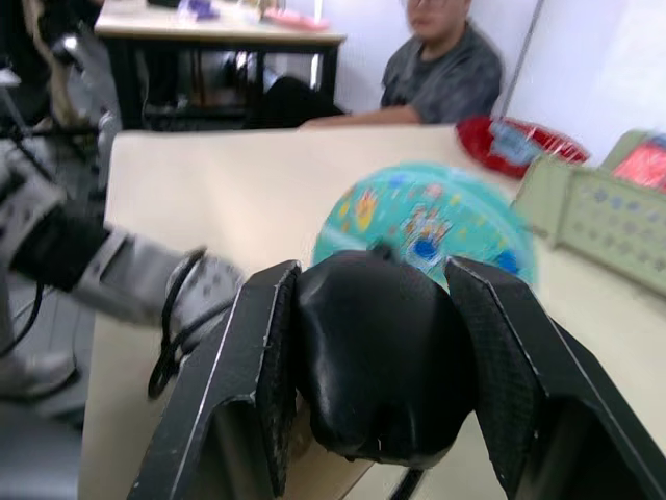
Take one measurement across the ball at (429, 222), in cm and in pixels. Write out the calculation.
Actual size ~ 14.4 cm
Edge pixels: (334, 206), (531, 241)
Apparent size = sqrt((531 - 334)**2 + (241 - 206)**2) = 200 px
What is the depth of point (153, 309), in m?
0.301
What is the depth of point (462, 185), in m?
0.280
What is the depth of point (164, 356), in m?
0.272
